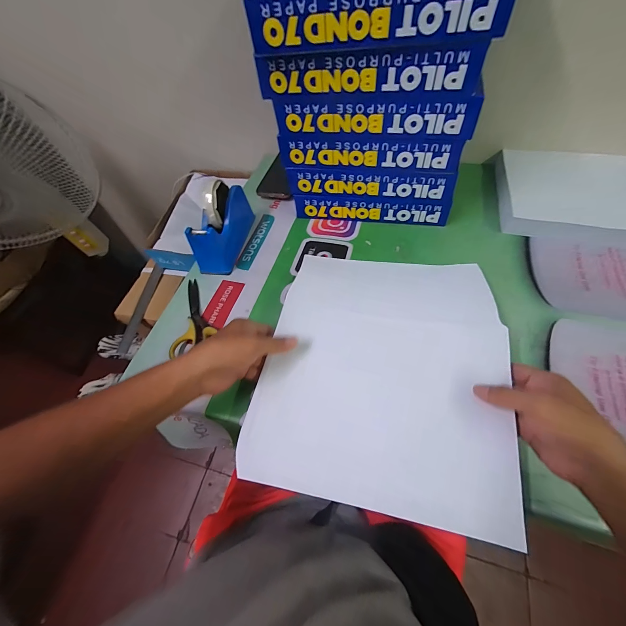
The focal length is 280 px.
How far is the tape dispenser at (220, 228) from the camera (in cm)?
48.9
